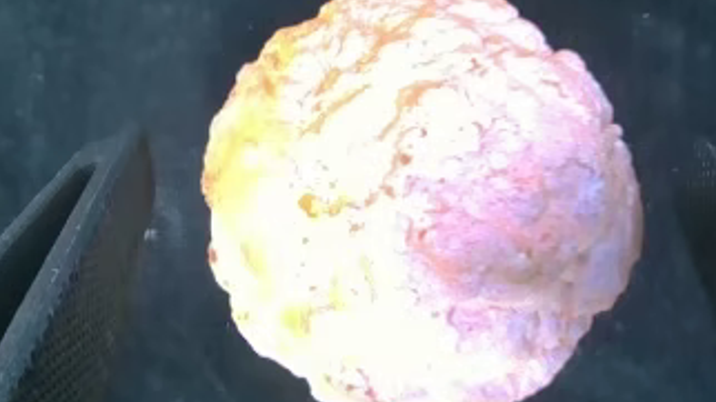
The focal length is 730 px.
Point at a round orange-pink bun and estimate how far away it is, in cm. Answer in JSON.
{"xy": [421, 198], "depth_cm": 9.1}
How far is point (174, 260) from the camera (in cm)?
15.5
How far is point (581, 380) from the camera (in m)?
0.157
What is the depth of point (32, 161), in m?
0.152
